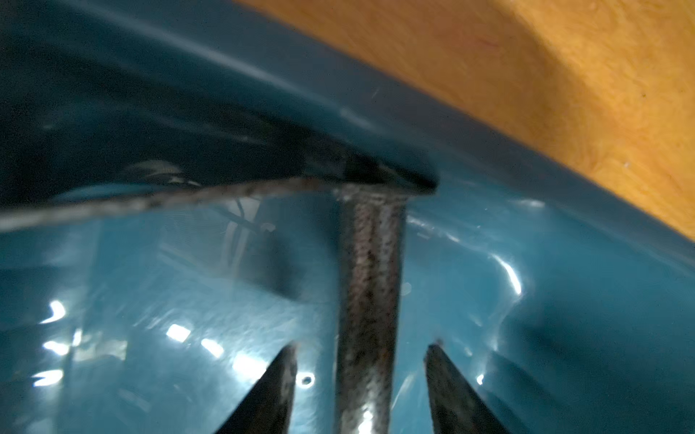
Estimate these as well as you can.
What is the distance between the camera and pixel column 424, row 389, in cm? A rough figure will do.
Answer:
Its depth is about 14cm.
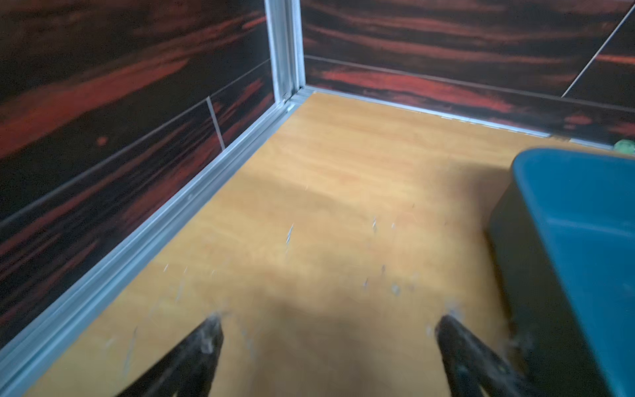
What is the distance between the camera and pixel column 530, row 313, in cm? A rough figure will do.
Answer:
Its depth is about 15cm.
